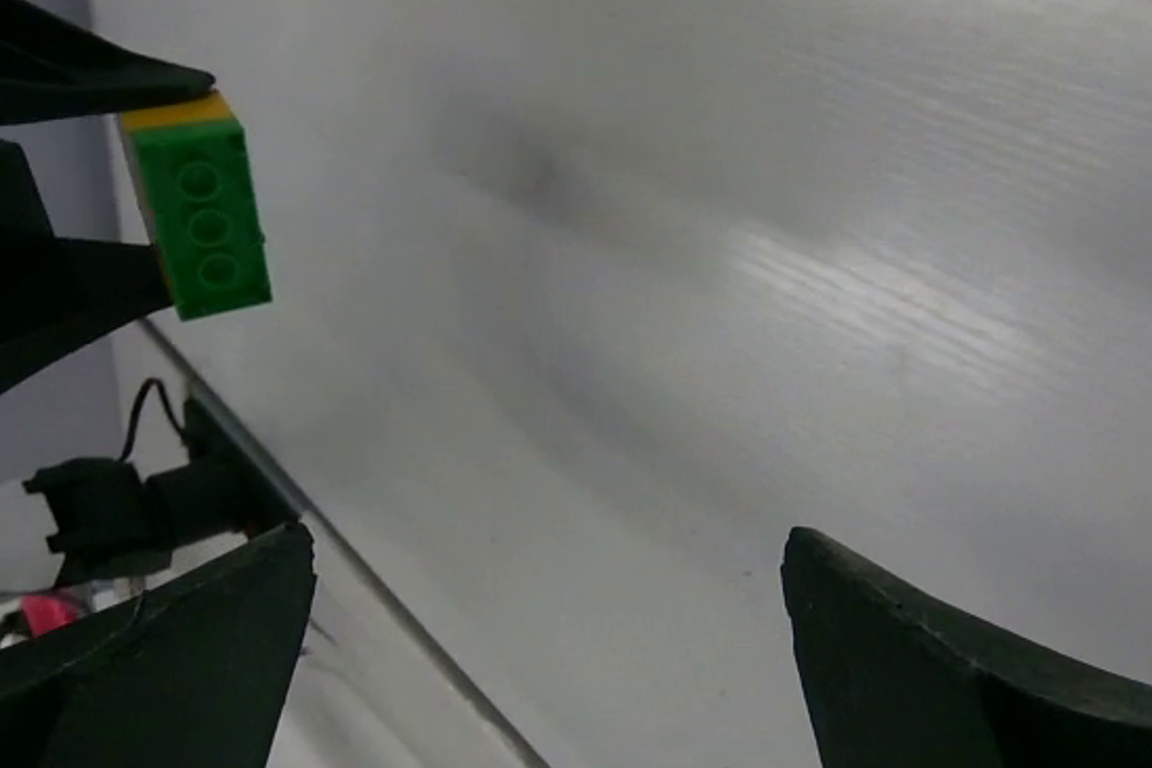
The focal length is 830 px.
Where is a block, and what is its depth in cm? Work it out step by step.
Pixel: (187, 150)
Edges: (176, 106), (225, 312)
Apparent size = √((225 - 176)² + (312 - 106)²) = 212 px
Actual size ≈ 6.6 cm
Depth = focal length · actual size / apparent size = 830 · 6.6 / 212 = 25.8 cm
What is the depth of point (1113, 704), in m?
0.07
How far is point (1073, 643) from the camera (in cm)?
22.2
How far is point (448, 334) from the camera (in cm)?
40.3
